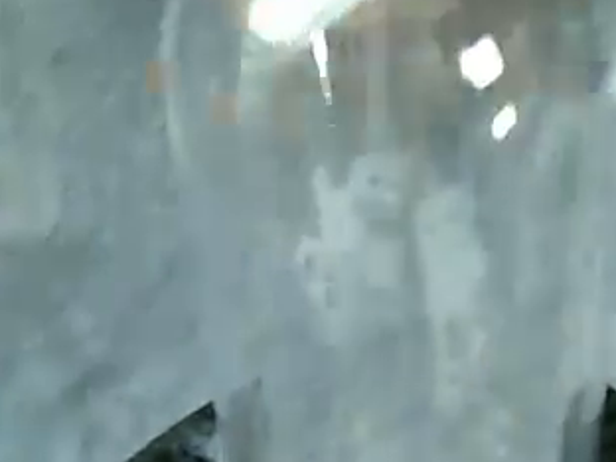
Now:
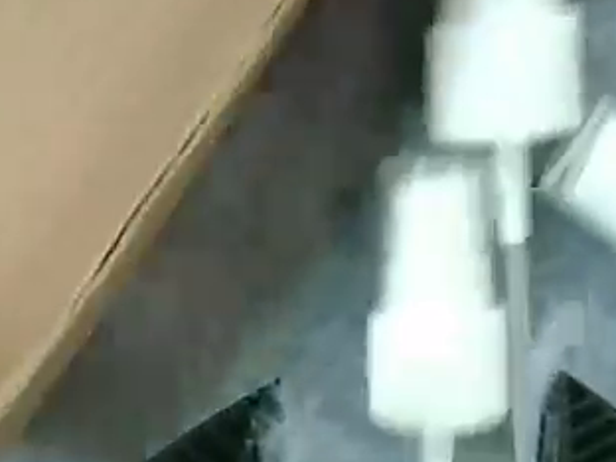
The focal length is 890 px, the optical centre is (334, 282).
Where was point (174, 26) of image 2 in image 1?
out of view
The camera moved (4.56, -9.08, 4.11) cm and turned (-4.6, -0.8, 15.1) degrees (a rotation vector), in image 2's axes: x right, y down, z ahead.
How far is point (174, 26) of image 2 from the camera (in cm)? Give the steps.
In image 1: out of view, so can't triangulate
Depth by eye ≈ 14.4 cm
